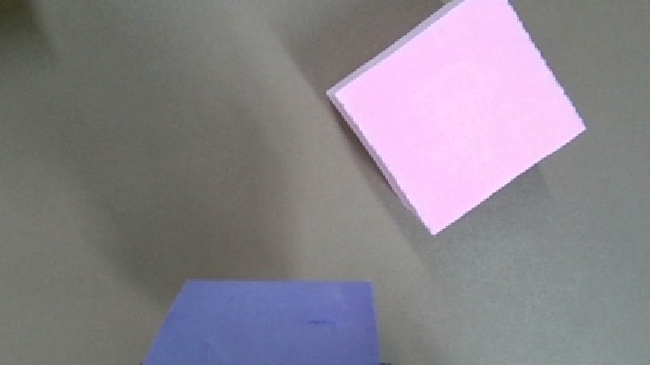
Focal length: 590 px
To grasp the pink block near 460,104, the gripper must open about 6.4 cm.
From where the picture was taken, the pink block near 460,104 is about 19.4 cm away.
